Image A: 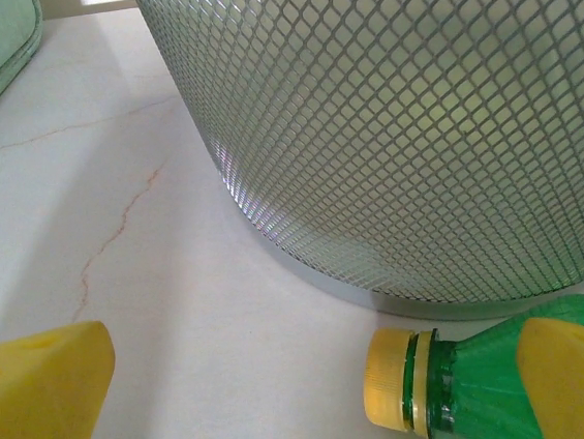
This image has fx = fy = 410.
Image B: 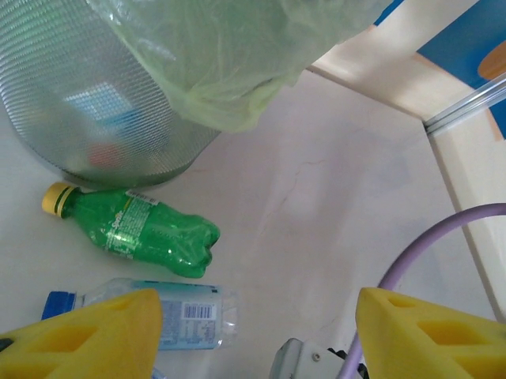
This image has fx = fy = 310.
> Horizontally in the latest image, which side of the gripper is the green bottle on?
left
